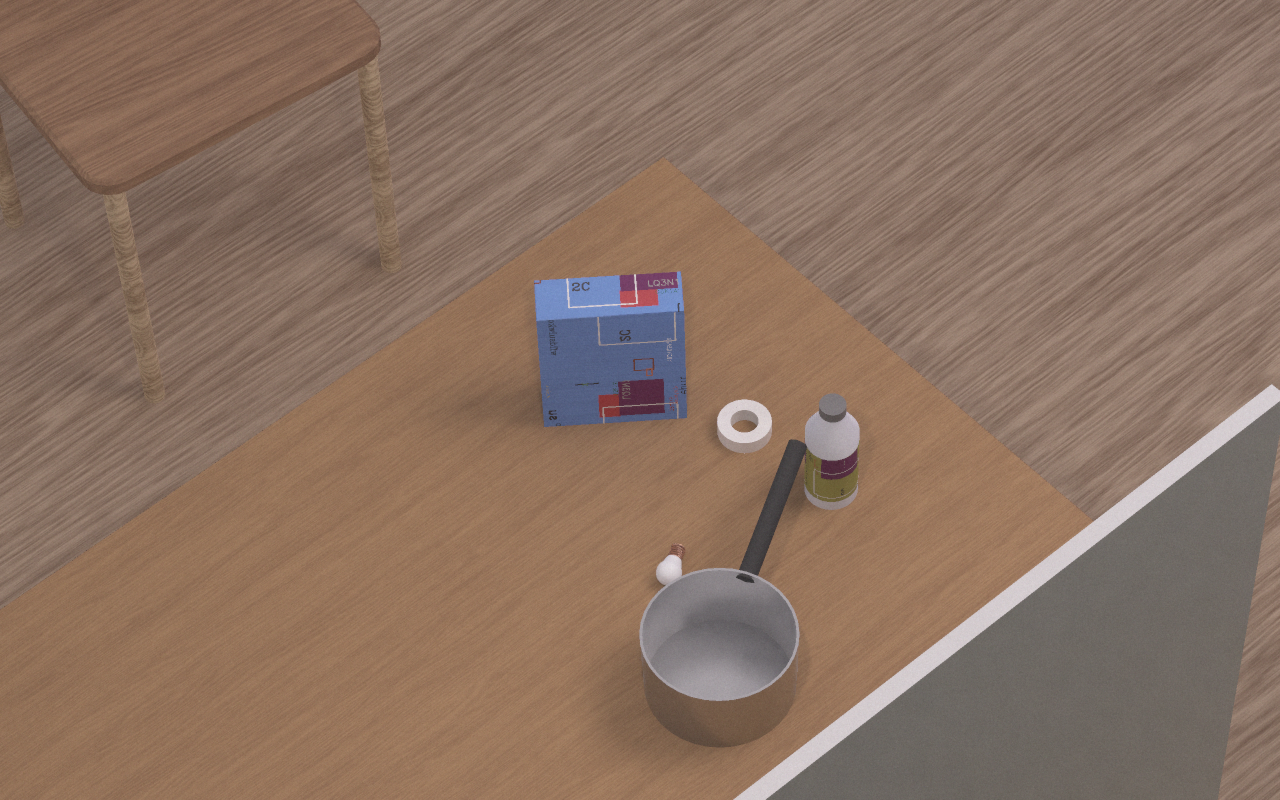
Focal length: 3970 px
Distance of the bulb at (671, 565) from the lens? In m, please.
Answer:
4.35 metres
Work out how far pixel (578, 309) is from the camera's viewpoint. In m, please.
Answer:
4.36 metres
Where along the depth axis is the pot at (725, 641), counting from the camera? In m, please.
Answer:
4.32 metres
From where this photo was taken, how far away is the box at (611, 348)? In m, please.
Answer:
4.40 metres
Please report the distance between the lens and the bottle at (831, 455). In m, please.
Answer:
4.35 metres
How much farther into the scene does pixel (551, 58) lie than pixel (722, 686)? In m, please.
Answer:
1.41 metres
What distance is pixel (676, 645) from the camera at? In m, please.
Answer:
4.32 metres
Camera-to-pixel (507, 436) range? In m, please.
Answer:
4.50 metres
